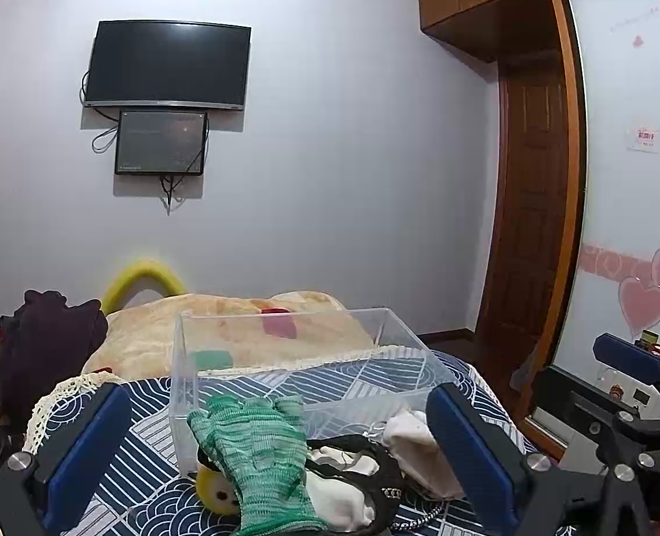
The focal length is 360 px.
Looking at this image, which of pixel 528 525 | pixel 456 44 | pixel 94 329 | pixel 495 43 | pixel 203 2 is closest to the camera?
pixel 528 525

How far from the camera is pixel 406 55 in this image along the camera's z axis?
1834 millimetres

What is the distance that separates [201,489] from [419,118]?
212.7cm

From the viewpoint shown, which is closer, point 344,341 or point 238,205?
point 344,341

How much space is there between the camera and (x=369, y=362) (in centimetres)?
45.4

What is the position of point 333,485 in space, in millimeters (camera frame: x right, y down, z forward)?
(6, 145, 207)

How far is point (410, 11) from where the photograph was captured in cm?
178.9

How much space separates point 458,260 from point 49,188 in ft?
7.88

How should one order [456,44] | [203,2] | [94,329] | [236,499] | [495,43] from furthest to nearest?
[456,44], [495,43], [203,2], [94,329], [236,499]

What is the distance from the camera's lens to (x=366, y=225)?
194.0 centimetres

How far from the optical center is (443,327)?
241.3cm

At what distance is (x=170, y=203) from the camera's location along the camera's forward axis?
1.48 meters

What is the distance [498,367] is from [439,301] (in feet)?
1.98

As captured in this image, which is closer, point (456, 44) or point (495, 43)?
point (495, 43)

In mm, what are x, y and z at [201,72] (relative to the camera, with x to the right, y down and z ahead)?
(-539, -888, 1345)

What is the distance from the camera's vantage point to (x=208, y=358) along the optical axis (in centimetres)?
38.4

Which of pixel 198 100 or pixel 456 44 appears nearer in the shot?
pixel 198 100

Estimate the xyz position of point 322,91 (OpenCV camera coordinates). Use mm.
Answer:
(-16, -901, 1669)

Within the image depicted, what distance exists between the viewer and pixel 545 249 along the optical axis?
1883 mm

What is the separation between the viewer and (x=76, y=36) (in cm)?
107.3

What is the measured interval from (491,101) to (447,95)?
469mm

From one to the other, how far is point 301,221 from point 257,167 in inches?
13.76

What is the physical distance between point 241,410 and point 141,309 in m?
0.75
